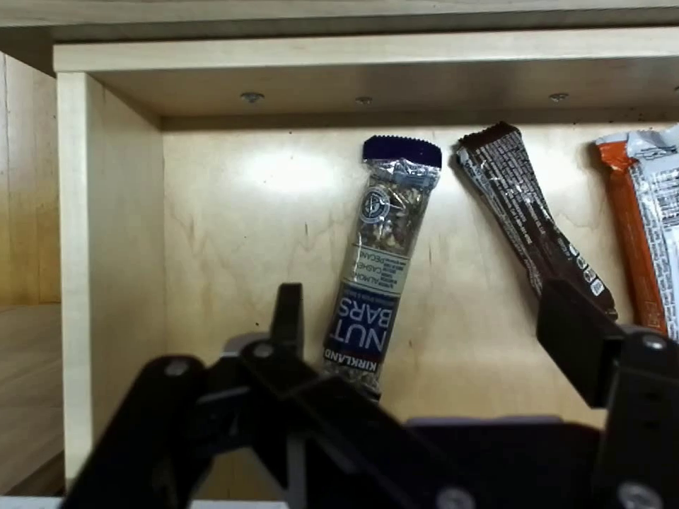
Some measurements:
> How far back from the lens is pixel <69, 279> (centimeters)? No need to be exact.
The camera sees pixel <69, 279> at a depth of 22 centimeters.
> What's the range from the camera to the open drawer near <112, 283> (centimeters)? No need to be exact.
The distance between the lens and the open drawer near <112, 283> is 24 centimeters.
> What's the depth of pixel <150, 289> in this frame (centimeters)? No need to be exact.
The range from the camera to pixel <150, 289> is 29 centimeters.
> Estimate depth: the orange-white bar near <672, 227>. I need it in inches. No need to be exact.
The z-distance from the camera to the orange-white bar near <672, 227> is 11 inches.
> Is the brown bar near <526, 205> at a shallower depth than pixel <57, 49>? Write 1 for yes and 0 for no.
0
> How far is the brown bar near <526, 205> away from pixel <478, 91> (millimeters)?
The 3D distance between the brown bar near <526, 205> and pixel <478, 91> comes to 64 millimeters.
